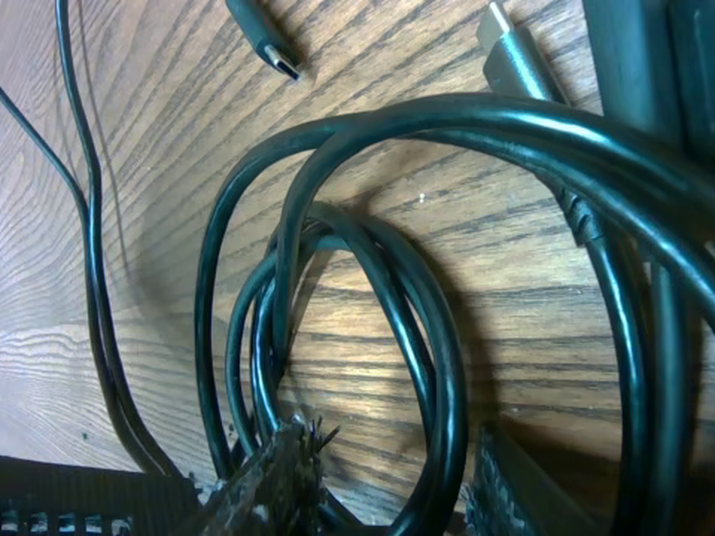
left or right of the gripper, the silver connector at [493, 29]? right
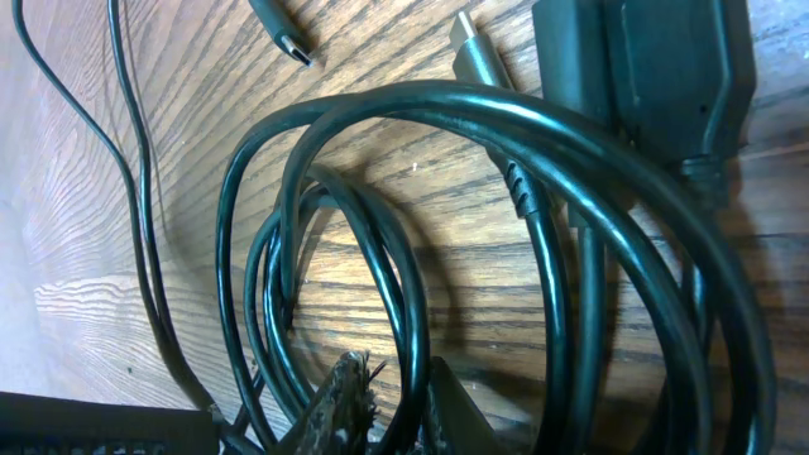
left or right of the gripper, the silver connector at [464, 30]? right
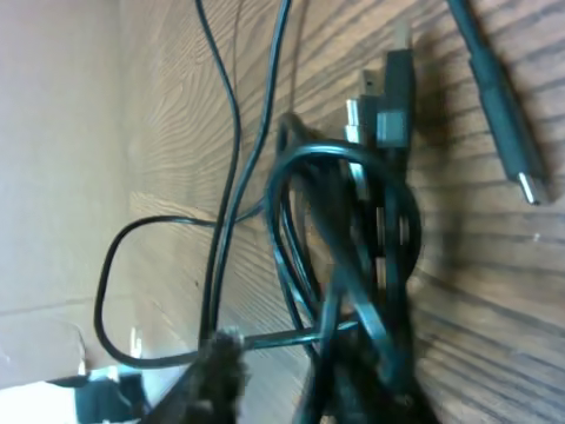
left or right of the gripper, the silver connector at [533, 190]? right
